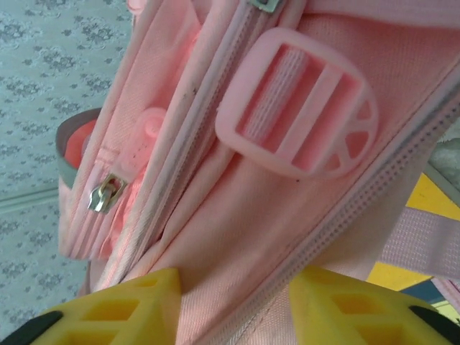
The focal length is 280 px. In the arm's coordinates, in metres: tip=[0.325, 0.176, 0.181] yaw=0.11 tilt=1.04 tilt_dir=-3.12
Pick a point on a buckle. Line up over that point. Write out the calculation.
Buckle: pixel (298, 108)
Where the gripper would land: (234, 279)
Error right in the image: about 0.010 m
Error up in the image: about 0.056 m
Image right, in the arm's axes = (cos(yaw), sin(yaw)) = (cos(0.11), sin(0.11)) = (0.994, 0.110)
Image up, in the arm's axes = (-sin(yaw), cos(yaw)) = (-0.110, 0.994)
Move = error right * image right + error up * image up = 0.010 * (0.994, 0.110) + 0.056 * (-0.110, 0.994) = (0.004, 0.057) m
Target = tip + move = (0.325, 0.176) + (0.004, 0.057) = (0.329, 0.233) m
Distance to move = sqrt(0.004^2 + 0.057^2) = 0.057 m
Lined up to begin with (within 0.02 m)? 0.057 >= 0.02, so no
